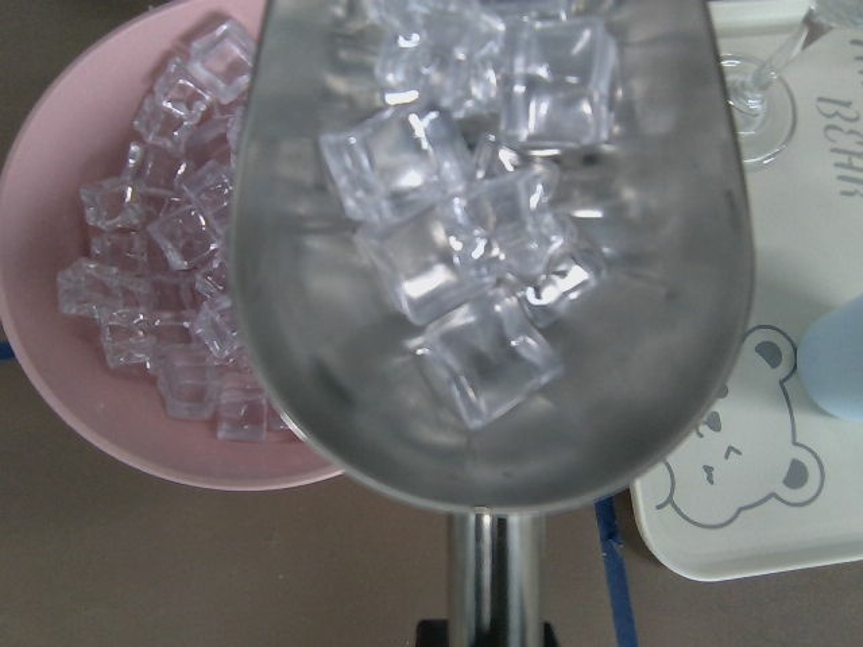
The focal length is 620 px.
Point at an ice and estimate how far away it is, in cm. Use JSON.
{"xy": [483, 356], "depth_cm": 13.4}
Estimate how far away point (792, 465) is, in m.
0.318
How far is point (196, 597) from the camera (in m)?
0.297
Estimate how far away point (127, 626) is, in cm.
29.3
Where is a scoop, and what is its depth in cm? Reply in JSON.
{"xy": [645, 347], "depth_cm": 13.5}
